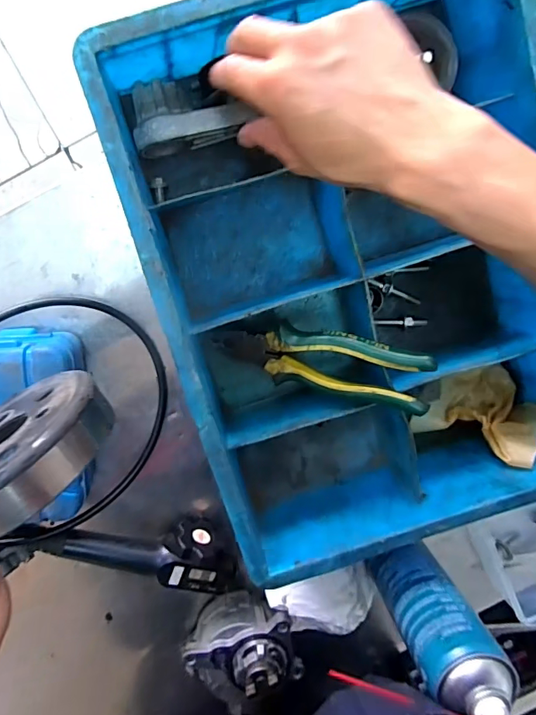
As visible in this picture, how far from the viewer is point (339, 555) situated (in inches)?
15.68

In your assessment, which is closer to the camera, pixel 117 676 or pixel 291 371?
pixel 291 371

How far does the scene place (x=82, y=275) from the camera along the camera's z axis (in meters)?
0.400

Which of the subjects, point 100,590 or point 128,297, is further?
point 100,590

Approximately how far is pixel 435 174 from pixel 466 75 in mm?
219

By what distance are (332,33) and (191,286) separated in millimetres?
237

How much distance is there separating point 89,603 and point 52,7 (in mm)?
1264

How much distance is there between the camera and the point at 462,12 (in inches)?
14.25

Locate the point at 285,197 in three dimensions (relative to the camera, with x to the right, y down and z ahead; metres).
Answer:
(0.013, -0.146, 0.407)

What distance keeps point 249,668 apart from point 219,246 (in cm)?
39.1

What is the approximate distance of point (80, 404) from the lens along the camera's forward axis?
0.248 metres

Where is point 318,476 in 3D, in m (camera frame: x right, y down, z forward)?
(0.046, 0.113, 0.482)

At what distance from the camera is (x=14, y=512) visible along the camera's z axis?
0.232 m

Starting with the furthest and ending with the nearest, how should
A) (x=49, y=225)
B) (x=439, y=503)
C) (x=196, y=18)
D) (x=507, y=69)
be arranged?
(x=439, y=503)
(x=49, y=225)
(x=507, y=69)
(x=196, y=18)

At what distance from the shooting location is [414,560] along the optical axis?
17.64 inches

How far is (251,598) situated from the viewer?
50.3 centimetres

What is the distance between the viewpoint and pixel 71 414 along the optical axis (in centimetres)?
24.1

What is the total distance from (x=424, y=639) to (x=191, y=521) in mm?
218

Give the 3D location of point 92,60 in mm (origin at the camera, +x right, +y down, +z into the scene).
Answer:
(-114, -192, 270)

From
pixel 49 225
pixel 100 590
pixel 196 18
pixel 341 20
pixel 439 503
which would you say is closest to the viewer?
pixel 341 20

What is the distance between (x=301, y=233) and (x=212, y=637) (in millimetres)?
392

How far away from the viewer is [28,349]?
35.2 cm

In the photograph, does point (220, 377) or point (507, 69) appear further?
point (220, 377)
